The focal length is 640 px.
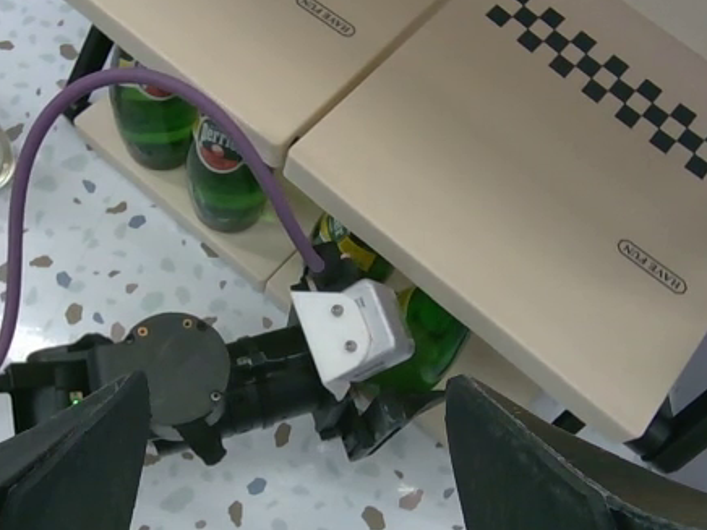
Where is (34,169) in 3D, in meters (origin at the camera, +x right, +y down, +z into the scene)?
(-0.291, -0.088, 0.565)

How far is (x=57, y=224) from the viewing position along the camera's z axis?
0.55 meters

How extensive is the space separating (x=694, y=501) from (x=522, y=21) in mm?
382

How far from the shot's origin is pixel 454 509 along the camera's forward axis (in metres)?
0.51

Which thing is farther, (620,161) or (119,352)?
(620,161)

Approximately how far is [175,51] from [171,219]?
23.6cm

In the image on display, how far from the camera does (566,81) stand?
39.7 centimetres

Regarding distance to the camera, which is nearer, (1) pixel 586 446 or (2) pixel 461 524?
(1) pixel 586 446

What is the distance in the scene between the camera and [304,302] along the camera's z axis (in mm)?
331

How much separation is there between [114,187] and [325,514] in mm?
341

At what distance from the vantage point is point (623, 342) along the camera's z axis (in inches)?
13.15

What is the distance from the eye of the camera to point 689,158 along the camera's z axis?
0.39 metres

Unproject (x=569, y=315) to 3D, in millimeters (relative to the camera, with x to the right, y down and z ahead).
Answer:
(110, 26, 335)

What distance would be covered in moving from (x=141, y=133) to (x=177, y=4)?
0.530ft

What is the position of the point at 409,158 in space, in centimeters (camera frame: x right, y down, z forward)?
(3.0, -5.8, 35.5)

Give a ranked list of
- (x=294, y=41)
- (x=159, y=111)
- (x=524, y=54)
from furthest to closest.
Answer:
(x=159, y=111)
(x=524, y=54)
(x=294, y=41)

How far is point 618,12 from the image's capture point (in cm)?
42.1

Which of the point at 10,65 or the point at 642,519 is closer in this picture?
the point at 642,519

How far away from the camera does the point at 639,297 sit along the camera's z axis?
1.137 ft

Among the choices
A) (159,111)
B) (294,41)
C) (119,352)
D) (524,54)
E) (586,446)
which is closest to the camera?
(586,446)

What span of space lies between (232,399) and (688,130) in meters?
0.31

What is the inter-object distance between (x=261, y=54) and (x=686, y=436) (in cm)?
29.9

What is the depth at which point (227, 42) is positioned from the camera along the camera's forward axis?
36.4cm
